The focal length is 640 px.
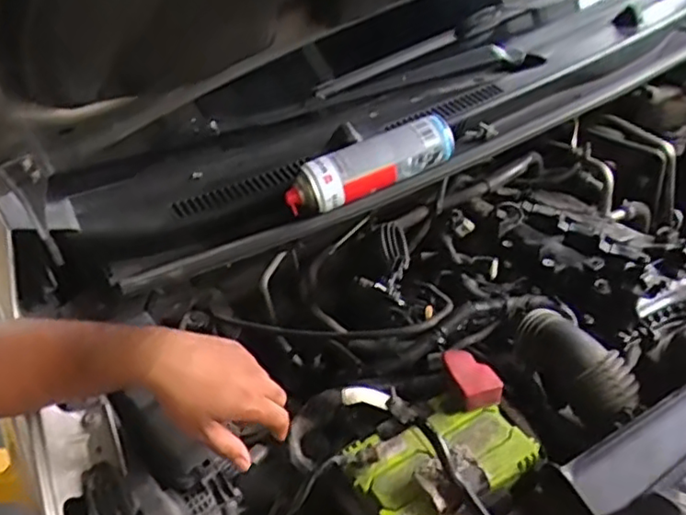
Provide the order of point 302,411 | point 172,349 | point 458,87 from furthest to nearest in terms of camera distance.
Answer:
point 458,87, point 302,411, point 172,349

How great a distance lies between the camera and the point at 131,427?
70.1 centimetres

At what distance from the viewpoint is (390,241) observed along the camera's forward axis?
35.58 inches

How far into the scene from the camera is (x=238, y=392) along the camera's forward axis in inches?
22.31

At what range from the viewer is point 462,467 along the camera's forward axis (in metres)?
0.66

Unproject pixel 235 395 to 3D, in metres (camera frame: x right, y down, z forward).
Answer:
(-0.095, 0.122, 0.564)

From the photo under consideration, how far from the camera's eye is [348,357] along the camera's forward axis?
860 millimetres

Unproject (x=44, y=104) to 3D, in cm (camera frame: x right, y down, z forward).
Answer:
(-28.0, -14.4, 60.0)

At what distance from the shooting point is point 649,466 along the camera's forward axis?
606 mm

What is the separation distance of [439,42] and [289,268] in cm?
47.9

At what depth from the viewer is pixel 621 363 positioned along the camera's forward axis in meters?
0.73

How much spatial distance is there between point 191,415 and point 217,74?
15.70 inches

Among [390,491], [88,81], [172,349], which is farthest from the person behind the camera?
[390,491]

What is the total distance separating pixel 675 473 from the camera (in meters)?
0.60

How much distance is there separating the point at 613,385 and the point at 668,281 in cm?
22.6

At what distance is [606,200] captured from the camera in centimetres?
110.1

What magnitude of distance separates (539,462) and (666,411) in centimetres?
13.9

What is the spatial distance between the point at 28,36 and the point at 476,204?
757mm

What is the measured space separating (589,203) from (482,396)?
550 mm

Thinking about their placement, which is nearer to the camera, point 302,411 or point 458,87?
point 302,411

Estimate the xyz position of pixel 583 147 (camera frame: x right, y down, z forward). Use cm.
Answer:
(43.0, -19.7, 114.3)

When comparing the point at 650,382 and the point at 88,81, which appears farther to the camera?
the point at 650,382

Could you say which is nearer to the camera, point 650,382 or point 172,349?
point 172,349
